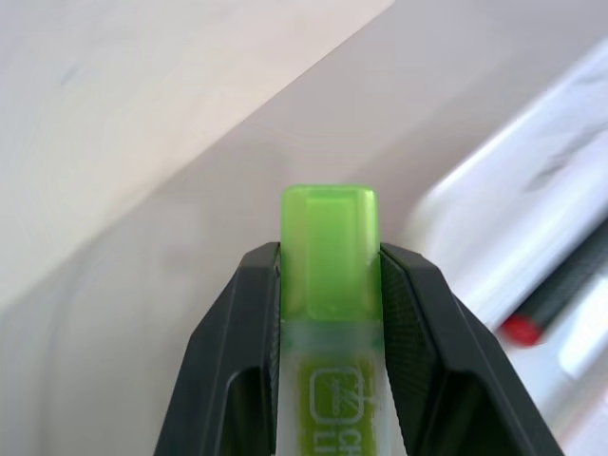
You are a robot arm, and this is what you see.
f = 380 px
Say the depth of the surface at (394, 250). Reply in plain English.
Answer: 8.9 centimeters or so.
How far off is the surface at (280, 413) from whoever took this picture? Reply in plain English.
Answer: It's about 8.1 centimeters away.
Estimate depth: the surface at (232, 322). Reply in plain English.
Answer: About 6.4 centimeters from the camera.
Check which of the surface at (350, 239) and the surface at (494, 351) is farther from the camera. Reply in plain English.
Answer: The surface at (350, 239) is farther.
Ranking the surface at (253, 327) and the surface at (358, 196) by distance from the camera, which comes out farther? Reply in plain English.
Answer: Probably the surface at (358, 196).
